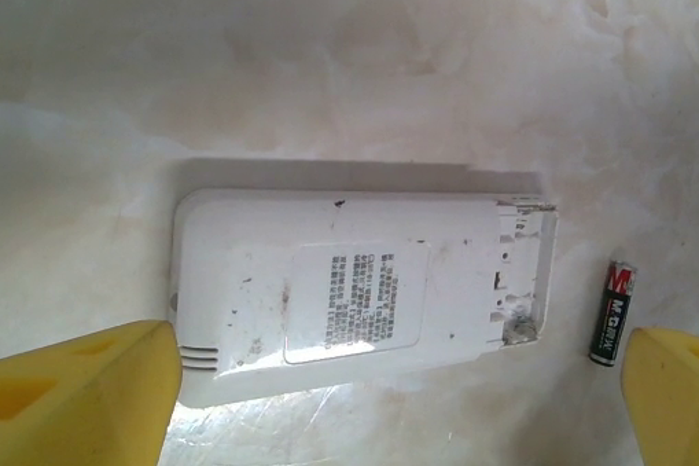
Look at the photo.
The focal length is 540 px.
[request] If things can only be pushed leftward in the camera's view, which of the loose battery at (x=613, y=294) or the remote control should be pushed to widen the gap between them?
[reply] the remote control
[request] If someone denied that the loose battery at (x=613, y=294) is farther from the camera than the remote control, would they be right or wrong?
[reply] wrong
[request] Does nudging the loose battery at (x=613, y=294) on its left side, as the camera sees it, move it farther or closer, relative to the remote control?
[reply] farther
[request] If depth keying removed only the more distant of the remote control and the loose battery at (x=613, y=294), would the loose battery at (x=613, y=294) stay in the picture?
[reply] no
